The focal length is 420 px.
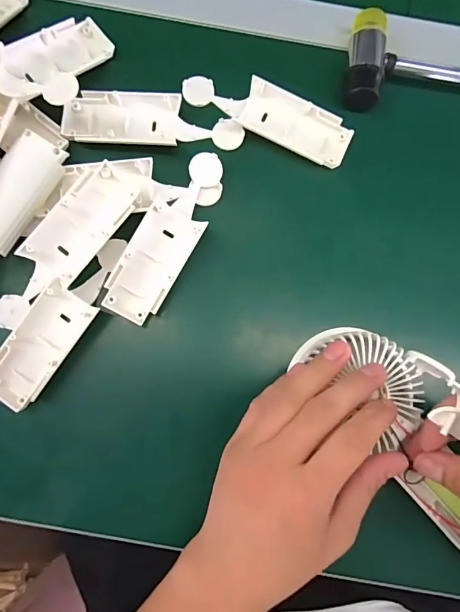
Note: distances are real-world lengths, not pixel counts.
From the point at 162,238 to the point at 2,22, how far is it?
21.5 cm

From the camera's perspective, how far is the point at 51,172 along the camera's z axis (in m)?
0.294

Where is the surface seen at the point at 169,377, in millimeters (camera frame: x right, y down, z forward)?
(-44, 53, 305)

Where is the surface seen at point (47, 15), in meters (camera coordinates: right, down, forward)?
(-0.147, -0.234, 0.335)

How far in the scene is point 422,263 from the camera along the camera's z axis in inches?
14.65

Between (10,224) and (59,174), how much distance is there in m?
0.049

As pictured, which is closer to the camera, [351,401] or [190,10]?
[351,401]

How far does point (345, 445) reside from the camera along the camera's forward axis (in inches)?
8.58

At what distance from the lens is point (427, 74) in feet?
1.059

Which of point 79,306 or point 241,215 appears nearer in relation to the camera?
point 79,306

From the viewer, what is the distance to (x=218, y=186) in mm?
311

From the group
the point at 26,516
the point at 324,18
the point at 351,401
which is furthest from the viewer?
the point at 324,18

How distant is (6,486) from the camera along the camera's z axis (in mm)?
279

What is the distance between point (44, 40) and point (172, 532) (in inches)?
14.40

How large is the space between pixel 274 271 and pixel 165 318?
9.6 cm

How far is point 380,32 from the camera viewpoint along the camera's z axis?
0.318 metres

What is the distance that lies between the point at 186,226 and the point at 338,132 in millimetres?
138

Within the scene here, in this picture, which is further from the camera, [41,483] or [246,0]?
[246,0]

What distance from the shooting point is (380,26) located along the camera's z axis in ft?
1.043

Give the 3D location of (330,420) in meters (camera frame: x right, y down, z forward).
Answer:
(0.055, 0.062, 0.226)

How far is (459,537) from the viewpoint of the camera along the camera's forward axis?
0.264 m

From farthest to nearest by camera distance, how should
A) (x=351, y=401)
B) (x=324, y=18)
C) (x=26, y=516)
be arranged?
(x=324, y=18) → (x=26, y=516) → (x=351, y=401)

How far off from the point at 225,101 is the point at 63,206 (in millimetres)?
151
